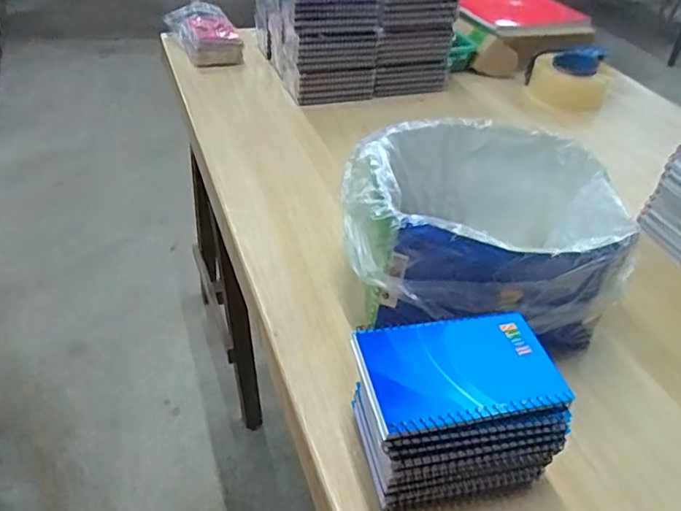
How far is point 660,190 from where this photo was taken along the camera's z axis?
0.707m

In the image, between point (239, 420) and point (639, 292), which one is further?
point (239, 420)

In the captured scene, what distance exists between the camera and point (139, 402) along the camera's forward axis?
1.579m

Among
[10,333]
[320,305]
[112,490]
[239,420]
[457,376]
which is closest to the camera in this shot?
[457,376]

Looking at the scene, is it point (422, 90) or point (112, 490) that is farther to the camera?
point (112, 490)

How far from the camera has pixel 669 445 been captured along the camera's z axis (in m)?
0.470

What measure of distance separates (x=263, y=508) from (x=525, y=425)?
1109 mm

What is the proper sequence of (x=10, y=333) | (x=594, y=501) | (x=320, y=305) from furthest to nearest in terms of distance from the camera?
(x=10, y=333) → (x=320, y=305) → (x=594, y=501)

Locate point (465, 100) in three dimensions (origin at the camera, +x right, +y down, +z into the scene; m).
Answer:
(0.224, -0.278, 1.024)

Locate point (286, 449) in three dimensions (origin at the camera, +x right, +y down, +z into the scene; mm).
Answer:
(-137, 490, 1444)

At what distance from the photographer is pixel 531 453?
1.326ft

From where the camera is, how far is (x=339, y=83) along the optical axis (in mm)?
976

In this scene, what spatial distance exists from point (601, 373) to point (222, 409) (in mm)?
1216

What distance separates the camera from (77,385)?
5.288 feet

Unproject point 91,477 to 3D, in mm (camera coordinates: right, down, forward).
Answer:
(-614, 549, 1409)

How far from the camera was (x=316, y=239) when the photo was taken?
663mm

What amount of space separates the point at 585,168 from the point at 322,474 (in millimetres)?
388

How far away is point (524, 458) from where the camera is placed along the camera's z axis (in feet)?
1.334

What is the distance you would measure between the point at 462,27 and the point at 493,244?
2.689ft

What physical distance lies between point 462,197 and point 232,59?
0.626 metres

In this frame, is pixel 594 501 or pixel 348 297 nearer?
pixel 594 501

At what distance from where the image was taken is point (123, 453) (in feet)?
4.785

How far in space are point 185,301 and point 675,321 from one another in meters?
1.531
